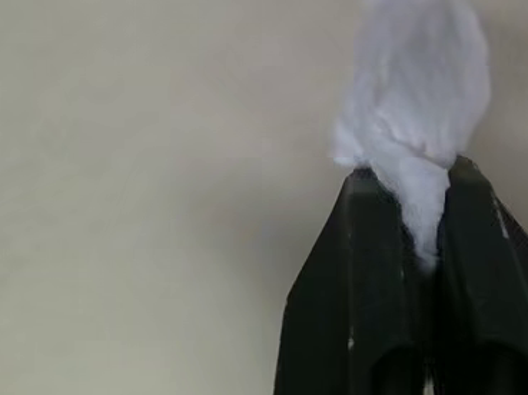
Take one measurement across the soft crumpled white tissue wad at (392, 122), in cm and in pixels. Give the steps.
Actual span ≈ 2.1 cm
Opposite edges: (340, 111), (470, 139)
Apparent span = sqrt((470 - 340)^2 + (139 - 111)^2) = 133 px
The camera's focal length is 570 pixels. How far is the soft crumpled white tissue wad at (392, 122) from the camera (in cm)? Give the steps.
Distance from the camera = focal length * actual span / apparent span = 570 * 2.1 / 133 = 9.0 cm
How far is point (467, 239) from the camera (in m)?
0.067
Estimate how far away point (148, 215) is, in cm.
10.7
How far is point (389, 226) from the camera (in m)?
0.067
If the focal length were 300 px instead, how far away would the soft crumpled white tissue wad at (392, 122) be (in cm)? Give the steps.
Distance from the camera = focal length * actual span / apparent span = 300 * 2.1 / 133 = 4.7 cm
